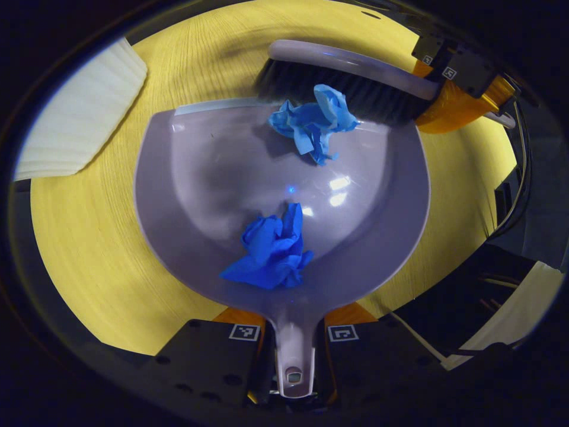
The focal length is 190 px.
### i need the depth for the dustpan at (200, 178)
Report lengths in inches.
5

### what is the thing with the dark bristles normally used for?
it's used for sweeping up dirt and bits of rubbish.

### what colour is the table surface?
yellow

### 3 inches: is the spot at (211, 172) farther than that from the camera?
Yes

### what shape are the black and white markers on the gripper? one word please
square

